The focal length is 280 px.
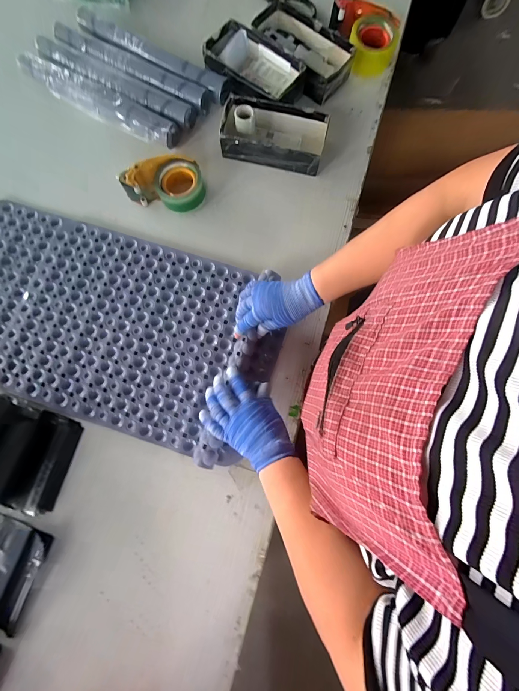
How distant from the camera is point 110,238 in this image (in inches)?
23.11

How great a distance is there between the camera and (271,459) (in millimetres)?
408

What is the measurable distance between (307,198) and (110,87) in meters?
0.503

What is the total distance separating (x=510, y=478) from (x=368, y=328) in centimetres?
15.6

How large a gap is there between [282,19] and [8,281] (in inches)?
33.94

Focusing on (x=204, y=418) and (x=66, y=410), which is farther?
(x=66, y=410)

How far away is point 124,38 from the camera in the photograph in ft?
2.136

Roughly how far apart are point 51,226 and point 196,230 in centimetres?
30.4

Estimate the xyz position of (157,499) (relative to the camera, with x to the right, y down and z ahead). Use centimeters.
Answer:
(-18.1, 27.2, 50.0)

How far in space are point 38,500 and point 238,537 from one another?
350mm

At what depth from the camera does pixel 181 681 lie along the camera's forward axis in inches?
17.64

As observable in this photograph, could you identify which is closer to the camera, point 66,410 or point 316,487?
point 316,487

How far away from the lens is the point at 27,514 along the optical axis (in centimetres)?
48.4

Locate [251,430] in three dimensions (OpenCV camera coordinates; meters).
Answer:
(-0.011, 0.126, 0.420)

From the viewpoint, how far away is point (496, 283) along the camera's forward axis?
18.5cm

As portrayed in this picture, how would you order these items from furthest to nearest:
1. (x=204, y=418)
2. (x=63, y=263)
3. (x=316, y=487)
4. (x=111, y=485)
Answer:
1. (x=63, y=263)
2. (x=111, y=485)
3. (x=204, y=418)
4. (x=316, y=487)

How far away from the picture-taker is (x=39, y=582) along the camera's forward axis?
0.471m

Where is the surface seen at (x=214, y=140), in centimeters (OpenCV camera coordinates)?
(-10.3, -47.4, 65.1)

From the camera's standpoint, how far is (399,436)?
7.79 inches

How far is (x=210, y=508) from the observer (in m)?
0.498

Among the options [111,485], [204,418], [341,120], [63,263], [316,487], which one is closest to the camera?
[316,487]

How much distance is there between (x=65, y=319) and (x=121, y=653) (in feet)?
1.910

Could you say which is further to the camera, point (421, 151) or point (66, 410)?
point (421, 151)
